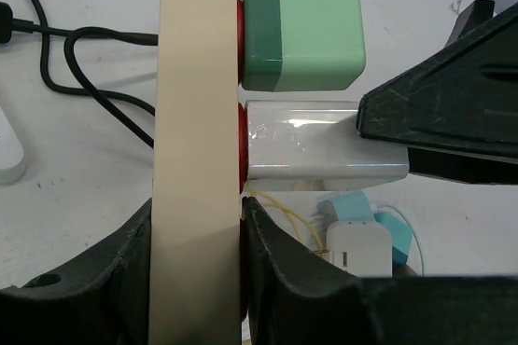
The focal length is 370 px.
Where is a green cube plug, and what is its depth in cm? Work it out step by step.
Position in the image: (303, 21)
Edges: (244, 33), (363, 34)
Size in pixels = √((363 - 244)² + (34 - 33)²) = 119 px
Actual size ≈ 4.4 cm
Distance from the camera = focal length · actual size / size in pixels = 370 · 4.4 / 119 = 13.7 cm
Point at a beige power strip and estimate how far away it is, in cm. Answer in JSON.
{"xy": [195, 283], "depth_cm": 11.0}
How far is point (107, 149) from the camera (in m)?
0.330
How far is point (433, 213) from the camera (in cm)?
42.0
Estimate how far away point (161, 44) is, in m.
0.127
